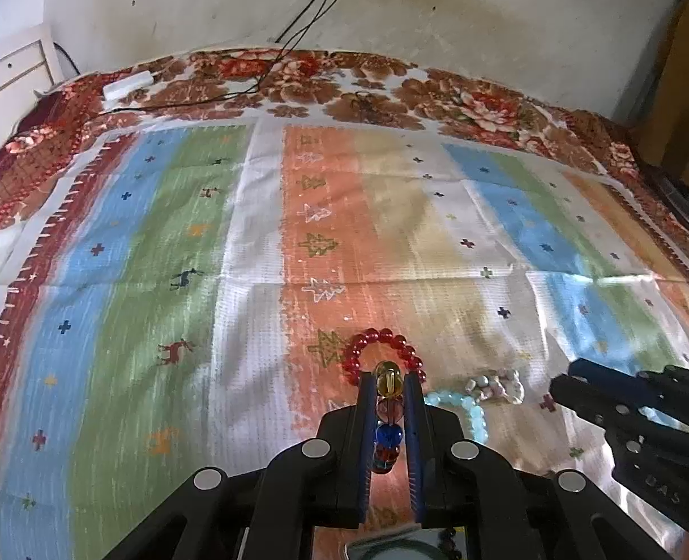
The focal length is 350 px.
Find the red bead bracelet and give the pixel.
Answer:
[383, 353]

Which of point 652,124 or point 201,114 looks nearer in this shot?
point 201,114

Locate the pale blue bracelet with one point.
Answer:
(465, 413)

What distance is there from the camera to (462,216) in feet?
1.596

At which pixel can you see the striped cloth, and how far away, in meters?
[157,265], 0.343 meters

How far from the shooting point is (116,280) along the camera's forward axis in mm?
320

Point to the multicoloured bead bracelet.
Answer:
[387,418]

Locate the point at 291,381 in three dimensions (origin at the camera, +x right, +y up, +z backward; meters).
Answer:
(-0.045, -0.082, -0.276)

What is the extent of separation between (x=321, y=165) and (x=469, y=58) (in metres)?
0.754

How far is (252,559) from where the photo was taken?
41 millimetres

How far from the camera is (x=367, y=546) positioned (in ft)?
0.613

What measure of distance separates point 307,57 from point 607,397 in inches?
39.97

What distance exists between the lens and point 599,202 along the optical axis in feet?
2.211

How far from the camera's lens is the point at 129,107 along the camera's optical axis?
2.105ft

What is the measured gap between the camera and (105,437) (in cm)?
20.7

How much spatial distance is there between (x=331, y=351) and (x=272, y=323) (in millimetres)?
61

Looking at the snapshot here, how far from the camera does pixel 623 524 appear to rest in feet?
0.116

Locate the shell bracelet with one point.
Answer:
(496, 385)

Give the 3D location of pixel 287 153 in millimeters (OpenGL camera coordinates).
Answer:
(-98, 207, -544)

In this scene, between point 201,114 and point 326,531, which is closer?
point 326,531

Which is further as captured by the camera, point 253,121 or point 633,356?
point 253,121

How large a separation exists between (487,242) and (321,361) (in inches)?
11.53
